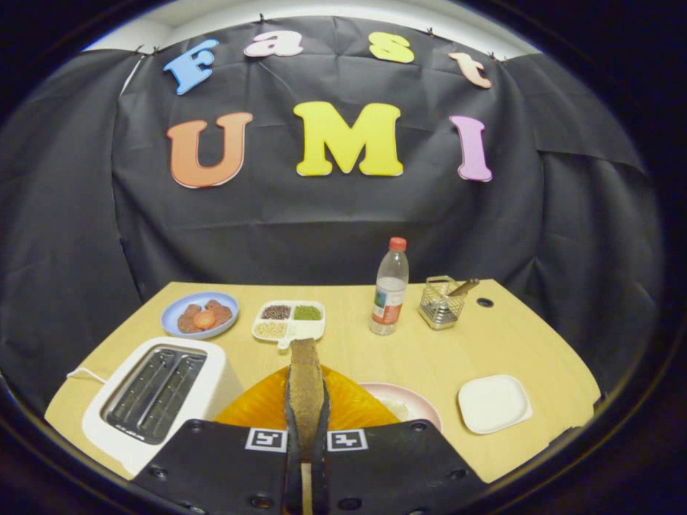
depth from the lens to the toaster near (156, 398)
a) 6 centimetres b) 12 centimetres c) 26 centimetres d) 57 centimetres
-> b)
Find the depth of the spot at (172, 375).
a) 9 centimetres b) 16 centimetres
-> b)
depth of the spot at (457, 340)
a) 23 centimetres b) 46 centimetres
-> b)
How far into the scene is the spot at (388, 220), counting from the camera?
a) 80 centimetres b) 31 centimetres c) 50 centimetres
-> a)
